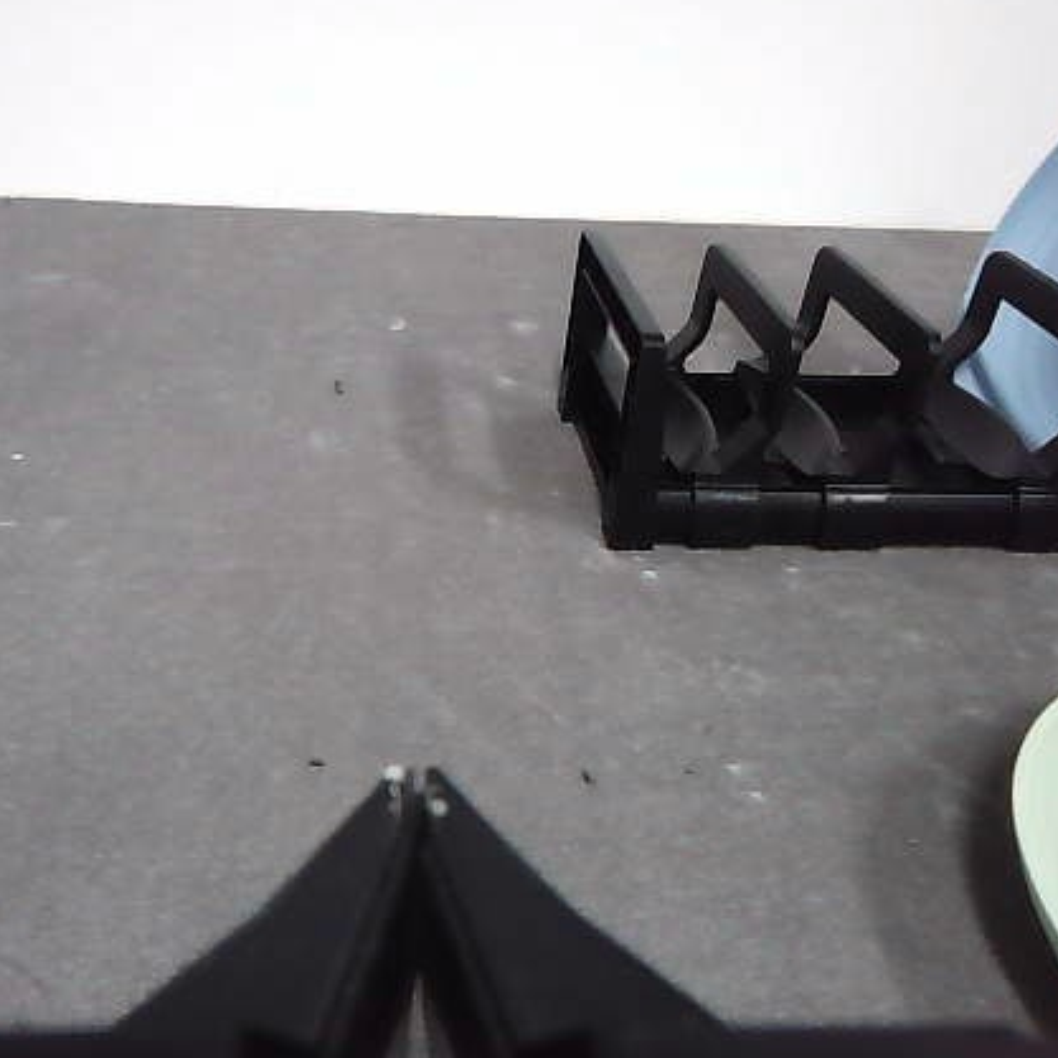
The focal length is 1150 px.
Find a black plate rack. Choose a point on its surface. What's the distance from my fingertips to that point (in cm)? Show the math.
Where the fingertips would meet: pixel (414, 807), depth ≈ 13.3 cm
Black plate rack: pixel (754, 452), depth ≈ 40.2 cm
Ahead = object depth - fingertip depth = 40.2 - 13.3 = 26.9 cm
Right of the fingertips ≈ 11.8 cm
Down from the fingertips ≈ -7.0 cm
Straight-line distance = √(ahead² + right² + down²) = √(26.9² + 11.8² + (-7.0)²) = 30.2 cm
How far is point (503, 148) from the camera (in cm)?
73.2
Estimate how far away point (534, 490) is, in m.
0.437
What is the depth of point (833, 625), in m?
0.372
